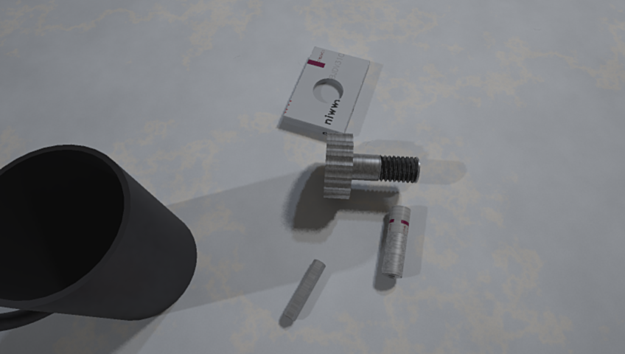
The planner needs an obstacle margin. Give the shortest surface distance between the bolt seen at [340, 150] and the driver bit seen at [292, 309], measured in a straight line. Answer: 0.04 meters
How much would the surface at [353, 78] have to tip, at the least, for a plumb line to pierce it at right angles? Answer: 0°
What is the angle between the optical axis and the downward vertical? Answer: 24°
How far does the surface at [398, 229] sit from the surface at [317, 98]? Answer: 0.13 meters
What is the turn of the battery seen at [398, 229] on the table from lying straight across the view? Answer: 77°
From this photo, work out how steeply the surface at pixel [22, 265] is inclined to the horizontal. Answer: 90°
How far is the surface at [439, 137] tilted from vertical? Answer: 90°
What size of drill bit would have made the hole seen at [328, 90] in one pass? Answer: 0.03 meters
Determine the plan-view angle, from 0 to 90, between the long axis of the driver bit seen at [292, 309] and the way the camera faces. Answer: 32°
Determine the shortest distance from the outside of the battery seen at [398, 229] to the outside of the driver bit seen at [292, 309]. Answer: 0.04 meters
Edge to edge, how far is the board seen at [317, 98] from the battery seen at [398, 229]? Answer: 0.07 meters
